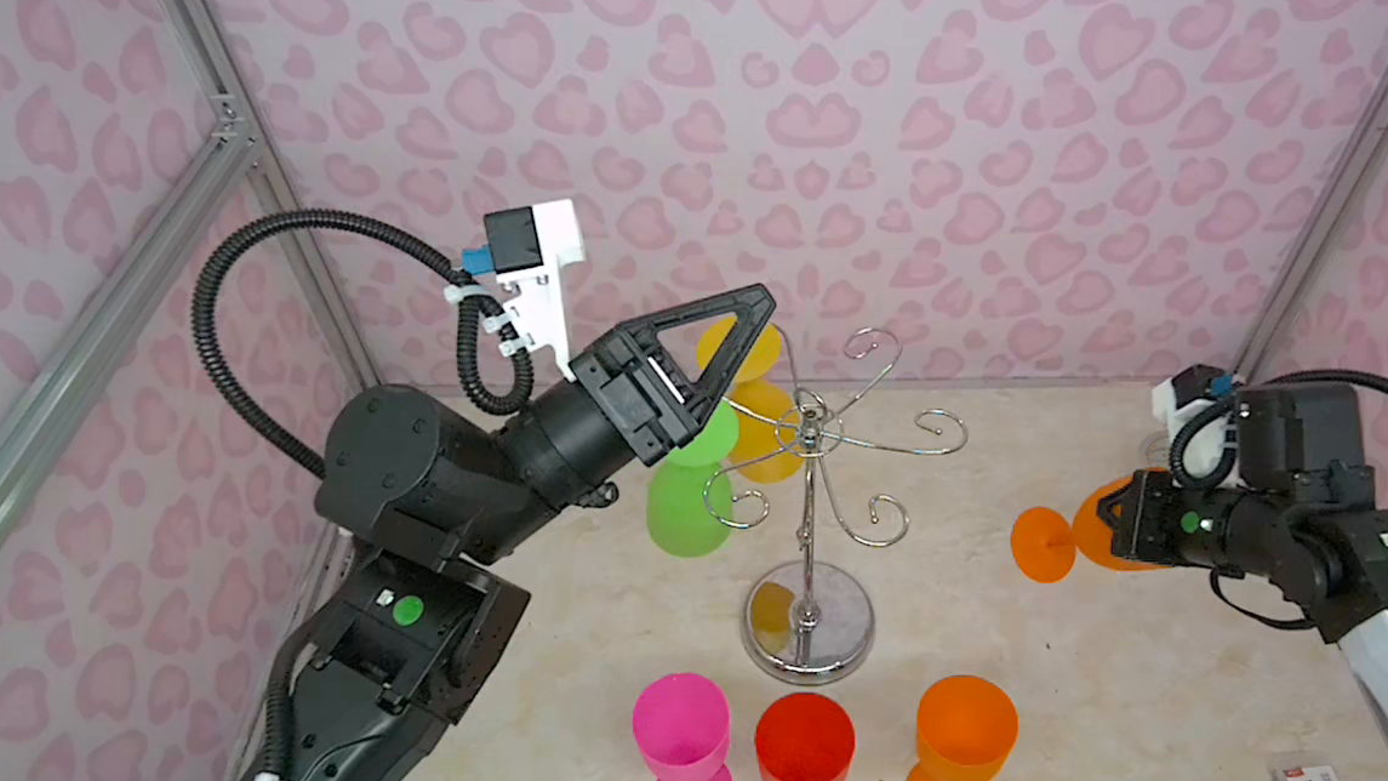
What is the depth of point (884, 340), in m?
1.20
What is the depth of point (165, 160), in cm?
85.1
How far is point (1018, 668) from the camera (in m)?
0.97
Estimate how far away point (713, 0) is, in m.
0.89
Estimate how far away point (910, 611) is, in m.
1.01
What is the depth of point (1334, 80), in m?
0.94
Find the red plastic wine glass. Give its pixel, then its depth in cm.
(805, 742), 75.2 cm
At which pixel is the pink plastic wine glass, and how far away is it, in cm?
(683, 725), 79.3 cm
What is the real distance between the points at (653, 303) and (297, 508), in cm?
50.0
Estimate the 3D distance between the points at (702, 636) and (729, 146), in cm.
54.1
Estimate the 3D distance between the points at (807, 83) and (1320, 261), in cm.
64.6
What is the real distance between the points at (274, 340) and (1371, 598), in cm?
107.1
